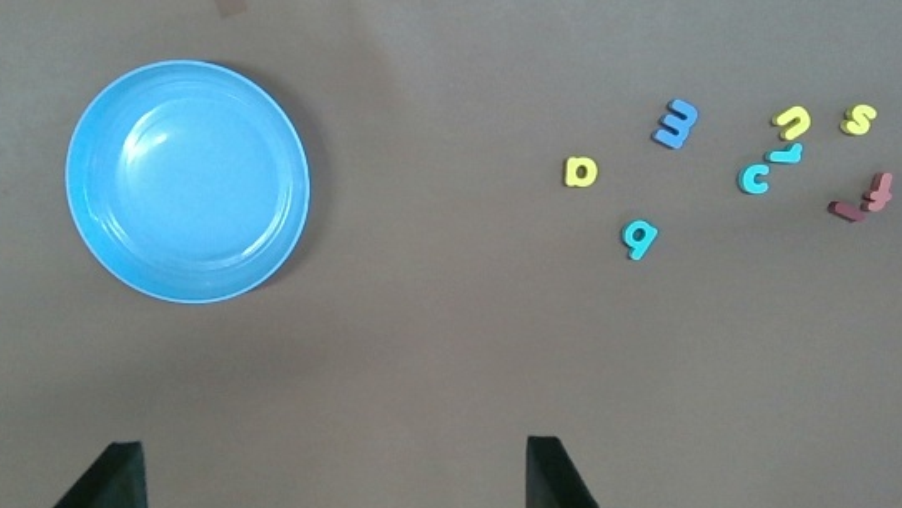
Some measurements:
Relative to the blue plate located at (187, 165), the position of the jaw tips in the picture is lower.
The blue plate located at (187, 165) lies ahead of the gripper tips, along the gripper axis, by 380 mm.
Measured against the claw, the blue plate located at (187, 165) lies left.
